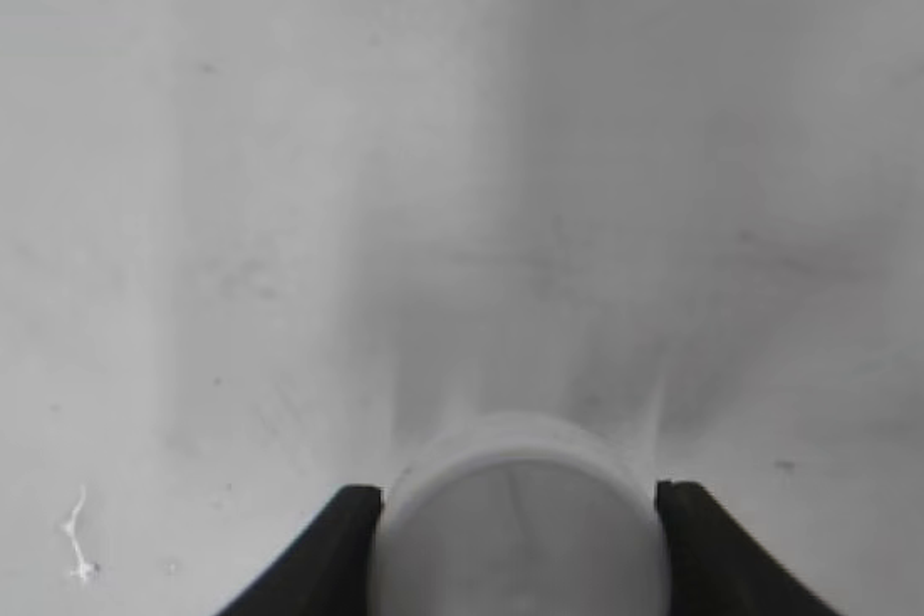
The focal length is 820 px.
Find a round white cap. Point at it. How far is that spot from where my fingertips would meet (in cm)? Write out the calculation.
Where the fingertips would meet: at (522, 545), depth ≈ 12.1 cm
Round white cap: at (517, 576), depth ≈ 10.2 cm
Forward = object depth - fingertip depth = 10.2 - 12.1 = -1.9 cm
Right of the fingertips ≈ 0.0 cm
Down from the fingertips ≈ 0.0 cm
Total distance = √(forward² + right² + down²) = √((-1.9)² + 0.0² + 0.0²) = 1.9 cm
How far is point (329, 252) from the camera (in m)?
0.129
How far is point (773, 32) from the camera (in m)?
0.118
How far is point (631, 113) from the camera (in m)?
0.122
